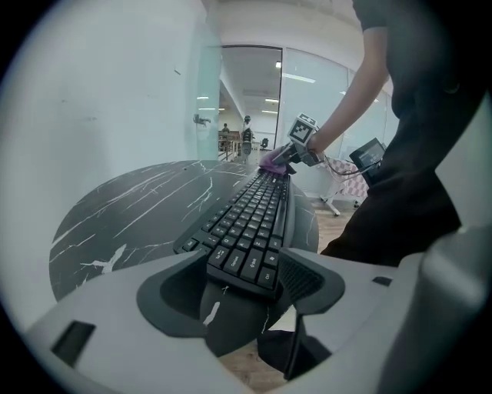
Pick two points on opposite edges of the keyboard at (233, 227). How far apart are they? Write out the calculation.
Actual span ≈ 14.1 cm
Endpoints: (197, 220), (291, 239)
Span in the image = √((291 − 197)² + (239 − 220)²) = 96 px
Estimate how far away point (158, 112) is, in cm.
54.1
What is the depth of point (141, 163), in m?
0.506
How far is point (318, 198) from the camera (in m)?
1.721
